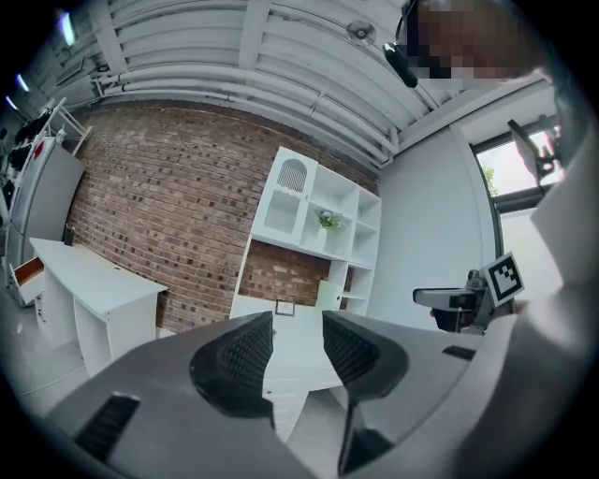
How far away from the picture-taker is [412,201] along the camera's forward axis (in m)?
1.22

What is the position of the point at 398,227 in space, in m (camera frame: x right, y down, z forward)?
(1.047, -0.136, 1.324)

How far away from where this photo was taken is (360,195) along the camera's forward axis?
4.051 feet

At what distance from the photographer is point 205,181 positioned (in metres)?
1.00

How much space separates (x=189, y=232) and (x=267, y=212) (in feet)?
2.18

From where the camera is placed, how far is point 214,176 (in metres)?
1.03

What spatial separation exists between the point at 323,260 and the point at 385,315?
2.734ft

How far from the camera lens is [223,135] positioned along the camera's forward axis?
1.08 meters

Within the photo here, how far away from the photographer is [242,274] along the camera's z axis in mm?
1048

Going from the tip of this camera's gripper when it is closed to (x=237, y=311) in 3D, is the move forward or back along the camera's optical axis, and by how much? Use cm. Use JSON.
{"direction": "forward", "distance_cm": 79.2}

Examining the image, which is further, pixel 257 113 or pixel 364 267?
pixel 257 113

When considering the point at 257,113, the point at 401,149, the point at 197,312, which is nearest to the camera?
the point at 197,312

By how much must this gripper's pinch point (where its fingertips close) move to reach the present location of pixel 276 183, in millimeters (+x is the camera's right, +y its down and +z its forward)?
(-155, -419, 757)

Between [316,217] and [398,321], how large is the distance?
119.8 centimetres

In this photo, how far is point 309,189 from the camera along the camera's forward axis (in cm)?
94.0

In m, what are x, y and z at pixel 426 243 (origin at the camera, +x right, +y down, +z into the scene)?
(1.127, 0.028, 1.013)

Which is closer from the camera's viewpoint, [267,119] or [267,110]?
[267,110]

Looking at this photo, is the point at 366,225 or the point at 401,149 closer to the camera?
the point at 366,225

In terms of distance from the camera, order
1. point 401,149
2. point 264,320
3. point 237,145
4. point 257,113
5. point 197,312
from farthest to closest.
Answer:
1. point 401,149
2. point 257,113
3. point 237,145
4. point 197,312
5. point 264,320

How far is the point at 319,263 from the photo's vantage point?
128.3 centimetres

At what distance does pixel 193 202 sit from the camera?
0.96 meters

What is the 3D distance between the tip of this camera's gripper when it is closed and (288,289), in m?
1.12

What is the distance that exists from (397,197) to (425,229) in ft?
1.75

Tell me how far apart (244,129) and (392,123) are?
5.717 feet

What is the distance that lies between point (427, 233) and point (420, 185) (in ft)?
1.74

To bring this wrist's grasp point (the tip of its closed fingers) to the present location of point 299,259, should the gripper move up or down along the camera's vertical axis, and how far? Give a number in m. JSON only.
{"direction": "down", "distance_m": 0.113}

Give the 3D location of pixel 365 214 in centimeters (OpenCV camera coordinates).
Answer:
(67.1, -26.4, 135.2)
